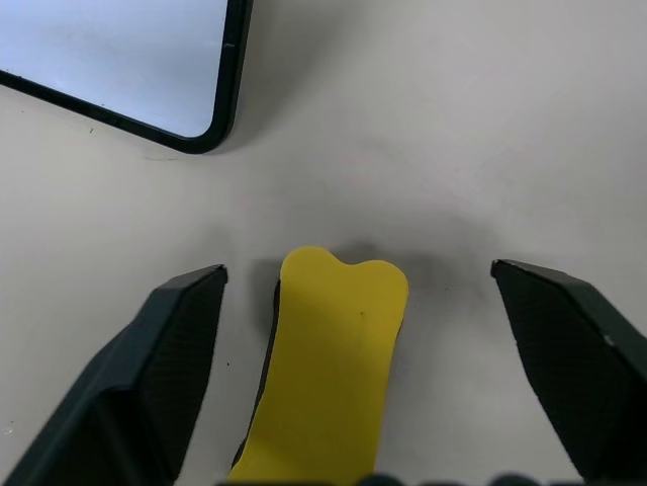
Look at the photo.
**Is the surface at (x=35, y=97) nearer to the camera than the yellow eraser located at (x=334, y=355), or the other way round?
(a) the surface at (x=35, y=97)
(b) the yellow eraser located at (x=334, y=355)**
(b)

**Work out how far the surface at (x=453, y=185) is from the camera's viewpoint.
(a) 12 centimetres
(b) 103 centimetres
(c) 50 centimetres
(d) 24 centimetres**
(a)

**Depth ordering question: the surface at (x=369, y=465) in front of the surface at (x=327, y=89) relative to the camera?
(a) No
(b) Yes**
(b)

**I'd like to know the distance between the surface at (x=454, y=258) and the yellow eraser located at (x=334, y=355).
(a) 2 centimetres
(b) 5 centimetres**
(b)

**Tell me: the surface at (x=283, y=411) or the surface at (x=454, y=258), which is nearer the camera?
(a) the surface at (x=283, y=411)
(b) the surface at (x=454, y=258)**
(a)

